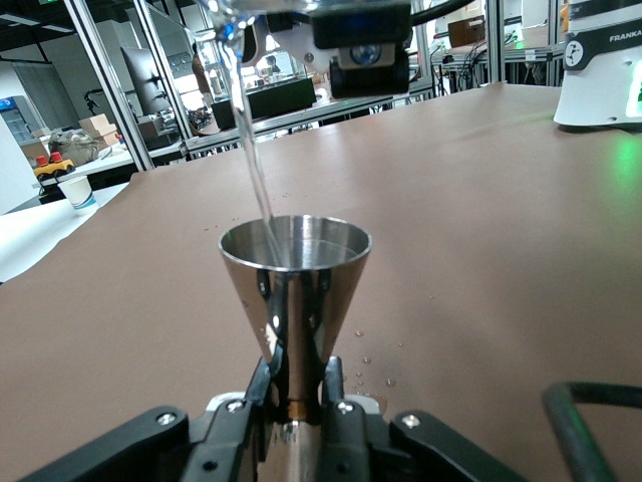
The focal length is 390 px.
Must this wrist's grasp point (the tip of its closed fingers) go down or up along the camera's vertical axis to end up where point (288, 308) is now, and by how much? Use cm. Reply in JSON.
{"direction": "up", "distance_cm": 4.5}

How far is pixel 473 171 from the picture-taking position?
1.934ft

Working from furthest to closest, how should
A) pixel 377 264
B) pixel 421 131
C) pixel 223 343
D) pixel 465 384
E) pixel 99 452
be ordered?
pixel 421 131, pixel 377 264, pixel 223 343, pixel 465 384, pixel 99 452

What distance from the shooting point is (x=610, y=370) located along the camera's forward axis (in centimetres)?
23.4

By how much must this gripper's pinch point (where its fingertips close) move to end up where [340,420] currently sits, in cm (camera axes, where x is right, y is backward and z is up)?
(1.5, 5.2, 1.1)

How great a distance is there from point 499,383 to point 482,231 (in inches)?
8.33

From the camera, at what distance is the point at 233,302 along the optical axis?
0.406 meters

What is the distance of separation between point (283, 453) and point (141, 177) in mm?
1233

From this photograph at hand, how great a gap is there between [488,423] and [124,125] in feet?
4.085

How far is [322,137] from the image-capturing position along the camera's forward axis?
3.635 ft

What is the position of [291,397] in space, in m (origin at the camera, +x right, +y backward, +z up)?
(-0.011, -0.127, -0.050)

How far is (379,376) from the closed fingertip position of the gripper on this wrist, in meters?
0.122

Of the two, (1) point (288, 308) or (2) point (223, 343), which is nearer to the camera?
(1) point (288, 308)

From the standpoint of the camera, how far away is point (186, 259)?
1.768ft

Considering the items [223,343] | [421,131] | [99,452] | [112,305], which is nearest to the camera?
[99,452]

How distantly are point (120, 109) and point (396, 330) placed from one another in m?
1.152

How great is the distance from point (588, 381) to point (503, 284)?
11.1 cm

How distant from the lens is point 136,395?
1.021 feet

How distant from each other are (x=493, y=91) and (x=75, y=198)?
3.861 ft

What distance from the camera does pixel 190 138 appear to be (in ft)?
6.005

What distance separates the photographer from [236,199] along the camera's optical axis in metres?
0.749

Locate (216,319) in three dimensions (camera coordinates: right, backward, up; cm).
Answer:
(-10.7, -38.5, -7.4)

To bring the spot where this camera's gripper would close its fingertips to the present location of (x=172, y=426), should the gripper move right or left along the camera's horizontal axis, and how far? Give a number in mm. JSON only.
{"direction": "left", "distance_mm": 32}

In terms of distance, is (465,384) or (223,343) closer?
(465,384)

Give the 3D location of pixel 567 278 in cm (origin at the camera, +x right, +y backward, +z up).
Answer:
(20.0, -31.8, -2.7)

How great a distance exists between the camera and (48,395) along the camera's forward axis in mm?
338

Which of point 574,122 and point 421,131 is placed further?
point 421,131
